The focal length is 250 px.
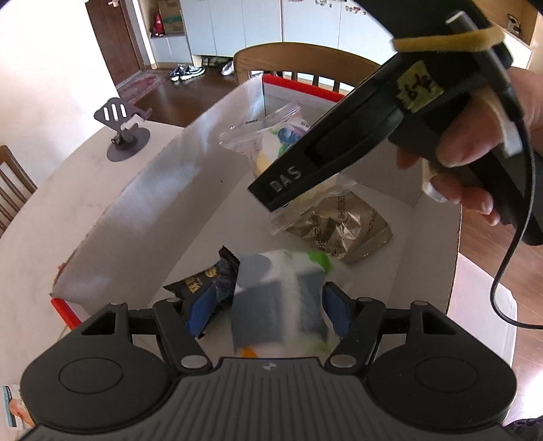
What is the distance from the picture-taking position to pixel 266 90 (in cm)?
24.6

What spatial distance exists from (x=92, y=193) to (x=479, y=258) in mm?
1565

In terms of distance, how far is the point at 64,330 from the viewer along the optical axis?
0.672 feet

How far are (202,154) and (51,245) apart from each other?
27.2cm

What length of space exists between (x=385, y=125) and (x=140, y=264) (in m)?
0.201

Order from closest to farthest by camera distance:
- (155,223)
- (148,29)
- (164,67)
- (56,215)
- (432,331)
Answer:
(432,331), (155,223), (56,215), (148,29), (164,67)

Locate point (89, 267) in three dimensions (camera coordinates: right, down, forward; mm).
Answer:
(-125, 28, 144)

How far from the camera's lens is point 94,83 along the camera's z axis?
30.92 inches

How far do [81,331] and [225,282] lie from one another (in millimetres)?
140

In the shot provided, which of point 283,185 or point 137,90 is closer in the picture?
point 283,185

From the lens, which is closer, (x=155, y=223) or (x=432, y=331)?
(x=432, y=331)

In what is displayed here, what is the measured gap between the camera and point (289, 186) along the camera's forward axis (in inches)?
4.01

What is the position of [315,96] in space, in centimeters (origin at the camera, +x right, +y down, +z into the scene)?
(4.5, -12.7, 22.1)

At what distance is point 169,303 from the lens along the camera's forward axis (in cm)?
9.5

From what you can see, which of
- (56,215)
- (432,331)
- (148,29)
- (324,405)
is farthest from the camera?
(148,29)

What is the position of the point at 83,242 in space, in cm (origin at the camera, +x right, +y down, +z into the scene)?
(-12.2, 1.0, 13.5)

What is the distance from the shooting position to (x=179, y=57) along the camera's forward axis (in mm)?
2069

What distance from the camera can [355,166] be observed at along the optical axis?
0.882 feet

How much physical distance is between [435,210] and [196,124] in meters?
0.216

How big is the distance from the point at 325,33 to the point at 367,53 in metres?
0.306

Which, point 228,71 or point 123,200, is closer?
point 123,200

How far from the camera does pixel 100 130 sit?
0.394m

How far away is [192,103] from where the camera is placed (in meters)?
1.778
